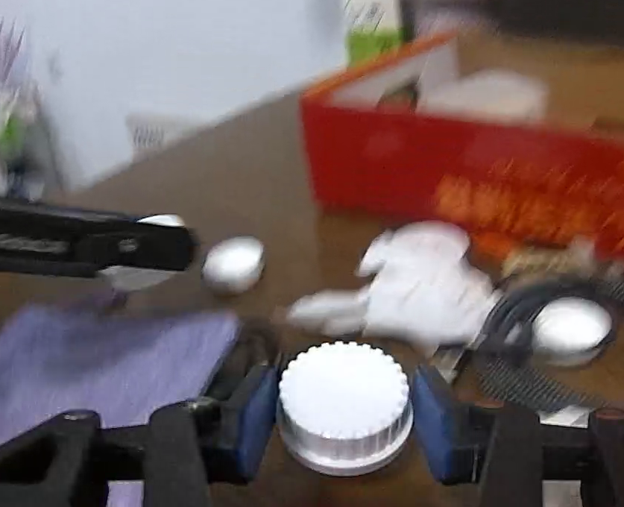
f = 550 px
How far from the camera would you say the point at (504, 205) is? Round it. Reply in plain English.
=> 0.27 m or so.
Is the point at (474, 45) less than 0.21 m away from where the picture was taken? Answer yes or no.
=> No.
Need to know the nearer one: the point at (618, 456) or the point at (305, 311). Reply in plain English.
=> Closer: the point at (618, 456)
Tell me: the point at (171, 482) or the point at (156, 304), which is nearer the camera? Reply in plain English.
=> The nearer one is the point at (171, 482).
Camera-to-point at (461, 157) range? Round it. Reply in plain English.
=> The depth is 0.27 m.
